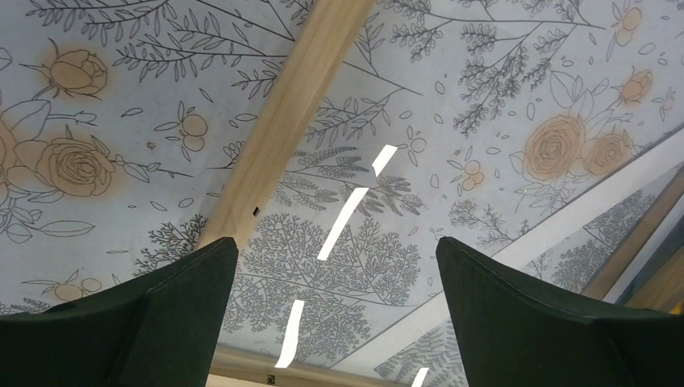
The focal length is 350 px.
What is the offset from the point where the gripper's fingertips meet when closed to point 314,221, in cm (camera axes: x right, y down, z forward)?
(-1.3, -0.6, 3.3)

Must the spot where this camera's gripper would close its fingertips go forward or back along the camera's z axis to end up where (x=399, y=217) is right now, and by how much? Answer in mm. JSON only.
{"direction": "forward", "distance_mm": 44}

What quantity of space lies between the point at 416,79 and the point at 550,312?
0.12 meters

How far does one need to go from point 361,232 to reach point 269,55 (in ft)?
0.33

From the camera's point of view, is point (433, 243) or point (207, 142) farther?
point (433, 243)

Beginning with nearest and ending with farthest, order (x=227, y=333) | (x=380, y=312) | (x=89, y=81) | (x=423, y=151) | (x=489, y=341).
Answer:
(x=489, y=341), (x=89, y=81), (x=423, y=151), (x=227, y=333), (x=380, y=312)

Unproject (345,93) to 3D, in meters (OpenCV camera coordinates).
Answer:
(0.001, -0.047, 0.158)

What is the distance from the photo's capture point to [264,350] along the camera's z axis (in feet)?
0.70

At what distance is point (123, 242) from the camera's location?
164 mm

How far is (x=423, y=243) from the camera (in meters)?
0.20

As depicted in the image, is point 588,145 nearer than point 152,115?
No

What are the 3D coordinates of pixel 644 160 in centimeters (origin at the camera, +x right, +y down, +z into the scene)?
(19.0, -2.3, 21.6)

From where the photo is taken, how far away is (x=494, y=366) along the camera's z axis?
0.10 meters

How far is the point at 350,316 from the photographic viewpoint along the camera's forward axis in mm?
216

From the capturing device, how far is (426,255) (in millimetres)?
210

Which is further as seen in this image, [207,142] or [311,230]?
[311,230]

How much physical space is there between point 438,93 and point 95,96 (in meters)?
0.15

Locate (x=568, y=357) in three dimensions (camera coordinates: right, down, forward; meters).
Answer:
(0.042, 0.030, 0.064)

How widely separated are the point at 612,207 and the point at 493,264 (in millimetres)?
180

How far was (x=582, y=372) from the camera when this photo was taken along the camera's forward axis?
2.44 inches

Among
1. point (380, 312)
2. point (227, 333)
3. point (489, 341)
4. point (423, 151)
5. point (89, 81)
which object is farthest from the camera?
point (380, 312)

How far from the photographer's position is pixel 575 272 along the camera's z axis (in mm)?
249

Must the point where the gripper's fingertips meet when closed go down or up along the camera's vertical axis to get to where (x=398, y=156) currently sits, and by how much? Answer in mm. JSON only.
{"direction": "up", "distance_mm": 39}

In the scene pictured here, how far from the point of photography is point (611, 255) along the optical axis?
24.9 cm

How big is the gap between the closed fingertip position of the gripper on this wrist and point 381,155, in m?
0.05

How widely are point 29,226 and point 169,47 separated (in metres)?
0.10

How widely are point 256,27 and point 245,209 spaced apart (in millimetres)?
81
